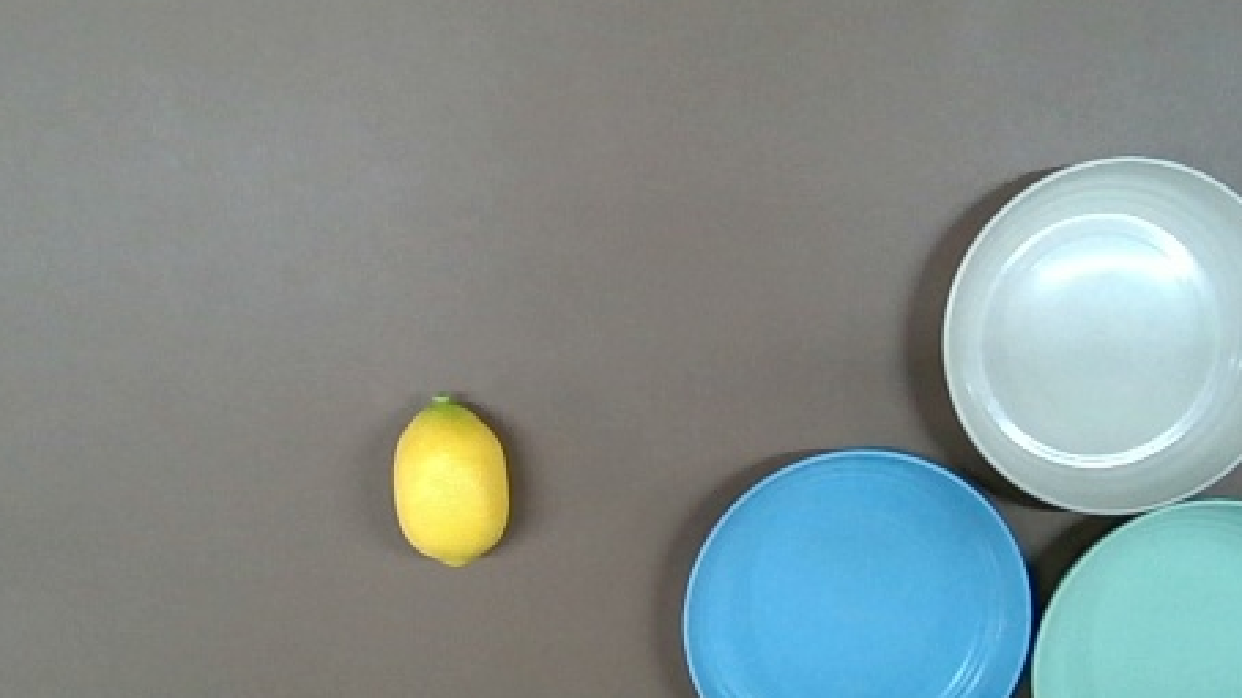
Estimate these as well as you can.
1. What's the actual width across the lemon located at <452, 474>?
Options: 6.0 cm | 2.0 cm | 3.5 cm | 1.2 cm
6.0 cm
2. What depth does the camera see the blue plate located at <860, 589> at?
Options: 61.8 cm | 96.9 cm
61.8 cm
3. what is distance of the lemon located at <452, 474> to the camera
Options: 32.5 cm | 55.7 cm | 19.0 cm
55.7 cm
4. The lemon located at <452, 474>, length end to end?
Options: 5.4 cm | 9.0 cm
9.0 cm
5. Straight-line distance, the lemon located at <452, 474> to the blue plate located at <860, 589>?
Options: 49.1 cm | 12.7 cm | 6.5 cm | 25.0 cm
25.0 cm
